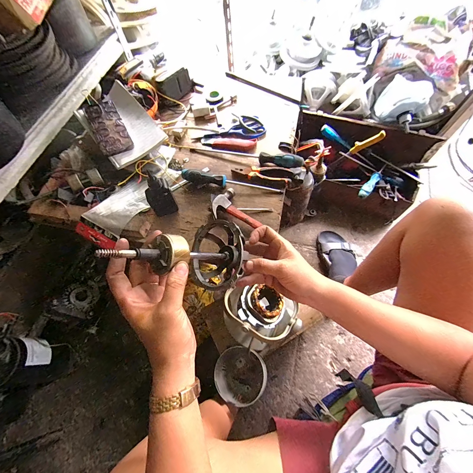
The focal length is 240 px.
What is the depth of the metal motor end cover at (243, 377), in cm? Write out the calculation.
Edges: (240, 345), (240, 408)
Real size parallel to the image plane ≈ 14.3 cm
Size in pixels = 408 - 345 = 63 px
Distance = focal length · real size / size in pixels = 240 · 14.3 / 63 = 54.5 cm
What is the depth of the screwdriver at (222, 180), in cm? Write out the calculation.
Edges: (181, 176), (282, 191)
Real size parallel to the image plane ≈ 25.6 cm
Size in pixels = √((282 - 181)² + (191 - 176)²) = 102 px
Distance = focal length · real size / size in pixels = 240 · 25.6 / 102 = 60.2 cm
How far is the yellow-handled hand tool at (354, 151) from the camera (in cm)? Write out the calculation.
Edges: (330, 163), (385, 132)
Real size parallel to the image plane ≈ 21.4 cm
Size in pixels = √((385 - 330)² + (163 - 132)²) = 63 px
Distance = focal length · real size / size in pixels = 240 · 21.4 / 63 = 81.5 cm
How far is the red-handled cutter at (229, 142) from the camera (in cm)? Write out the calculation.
Edges: (200, 141), (256, 145)
Real size parallel to the image plane ≈ 15.7 cm
Size in pixels = √((256 - 200)² + (145 - 141)²) = 56 px
Distance = focal length · real size / size in pixels = 240 · 15.7 / 56 = 67.3 cm
